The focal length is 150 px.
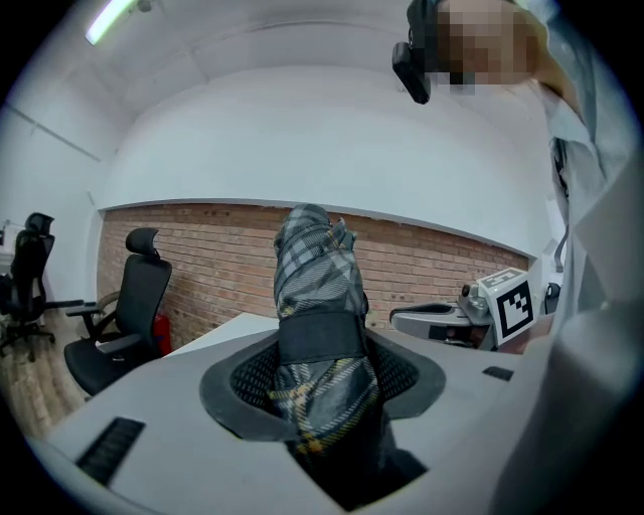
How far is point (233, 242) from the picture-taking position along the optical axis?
94.2 cm

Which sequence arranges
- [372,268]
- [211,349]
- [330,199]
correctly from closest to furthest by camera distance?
[211,349], [330,199], [372,268]

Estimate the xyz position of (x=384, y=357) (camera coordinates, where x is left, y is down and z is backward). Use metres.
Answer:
(-0.037, 0.060, -0.077)

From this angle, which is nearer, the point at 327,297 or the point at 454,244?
the point at 327,297

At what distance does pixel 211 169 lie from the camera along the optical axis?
0.838 meters

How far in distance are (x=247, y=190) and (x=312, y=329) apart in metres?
0.964

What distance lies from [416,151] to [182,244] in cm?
184.3

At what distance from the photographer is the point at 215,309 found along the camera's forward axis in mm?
912

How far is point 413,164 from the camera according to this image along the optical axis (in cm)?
80.4

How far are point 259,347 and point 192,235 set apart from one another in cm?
131.3

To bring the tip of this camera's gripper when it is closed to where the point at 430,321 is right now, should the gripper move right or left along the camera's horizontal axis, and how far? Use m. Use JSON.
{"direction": "right", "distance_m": 0.131}

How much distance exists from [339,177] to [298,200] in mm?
272

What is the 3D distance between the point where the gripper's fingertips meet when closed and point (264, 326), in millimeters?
799

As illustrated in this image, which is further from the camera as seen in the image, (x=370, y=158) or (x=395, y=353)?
(x=370, y=158)

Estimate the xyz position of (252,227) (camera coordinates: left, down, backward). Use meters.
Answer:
(0.460, -0.193, -0.947)

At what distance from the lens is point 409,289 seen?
35.82 inches

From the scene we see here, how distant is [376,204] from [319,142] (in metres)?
0.537

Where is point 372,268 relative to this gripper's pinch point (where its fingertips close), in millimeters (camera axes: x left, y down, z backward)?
(-312, 17, -813)

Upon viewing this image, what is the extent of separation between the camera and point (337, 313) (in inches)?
3.47

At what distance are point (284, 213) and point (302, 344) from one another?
0.958 m

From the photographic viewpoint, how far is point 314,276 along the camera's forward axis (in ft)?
0.317

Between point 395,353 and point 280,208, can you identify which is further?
point 280,208

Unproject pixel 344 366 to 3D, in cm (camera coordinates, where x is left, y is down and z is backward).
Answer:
(-1.3, 6.3, -7.6)

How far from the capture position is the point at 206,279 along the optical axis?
92.9cm

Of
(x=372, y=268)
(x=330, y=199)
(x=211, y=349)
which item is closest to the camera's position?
(x=211, y=349)

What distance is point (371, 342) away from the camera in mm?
91

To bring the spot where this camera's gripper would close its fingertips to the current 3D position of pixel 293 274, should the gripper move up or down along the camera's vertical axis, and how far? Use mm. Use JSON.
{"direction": "up", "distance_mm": 42}
